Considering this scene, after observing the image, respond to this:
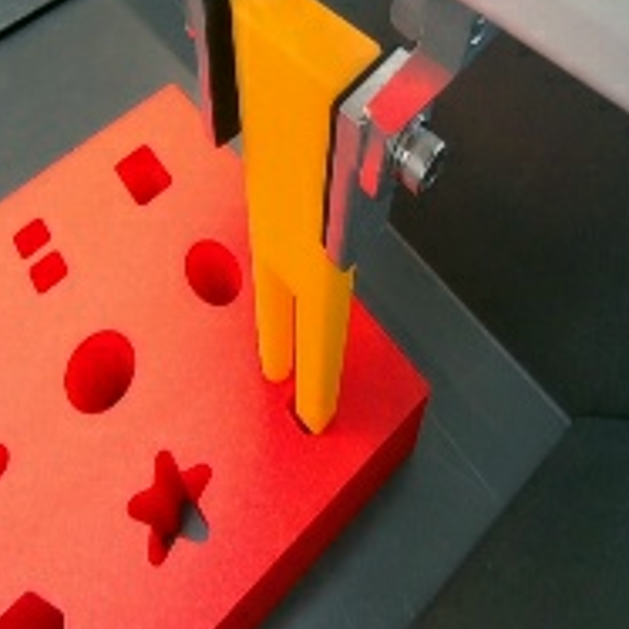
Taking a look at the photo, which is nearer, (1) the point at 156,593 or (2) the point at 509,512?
(1) the point at 156,593

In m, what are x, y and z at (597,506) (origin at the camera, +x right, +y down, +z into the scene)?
(0.121, 0.061, 0.240)

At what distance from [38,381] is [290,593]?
0.146 m

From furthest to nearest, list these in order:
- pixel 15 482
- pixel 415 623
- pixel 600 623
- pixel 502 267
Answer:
pixel 502 267, pixel 415 623, pixel 15 482, pixel 600 623

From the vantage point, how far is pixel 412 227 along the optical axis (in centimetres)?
33.7

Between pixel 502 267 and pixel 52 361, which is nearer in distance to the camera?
pixel 52 361

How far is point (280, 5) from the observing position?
0.408ft

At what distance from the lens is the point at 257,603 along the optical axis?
231 millimetres

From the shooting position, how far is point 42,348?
0.845ft

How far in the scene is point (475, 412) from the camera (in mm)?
298

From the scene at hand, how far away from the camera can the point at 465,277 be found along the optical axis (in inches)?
12.55

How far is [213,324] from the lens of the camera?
0.263m

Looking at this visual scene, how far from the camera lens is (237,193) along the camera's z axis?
0.299 m

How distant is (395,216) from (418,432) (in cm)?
11.5

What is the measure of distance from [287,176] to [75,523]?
6.13 inches

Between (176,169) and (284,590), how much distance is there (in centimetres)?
18.5

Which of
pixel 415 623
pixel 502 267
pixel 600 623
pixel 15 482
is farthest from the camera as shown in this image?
pixel 502 267

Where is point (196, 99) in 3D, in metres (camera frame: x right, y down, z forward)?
(-0.095, -0.130, 0.410)

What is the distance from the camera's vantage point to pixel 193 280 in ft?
0.960

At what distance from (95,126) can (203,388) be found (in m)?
0.238

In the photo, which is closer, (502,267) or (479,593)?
(479,593)

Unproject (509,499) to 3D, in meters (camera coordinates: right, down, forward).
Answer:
(0.098, 0.070, 0.278)

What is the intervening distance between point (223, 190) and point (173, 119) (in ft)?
0.200
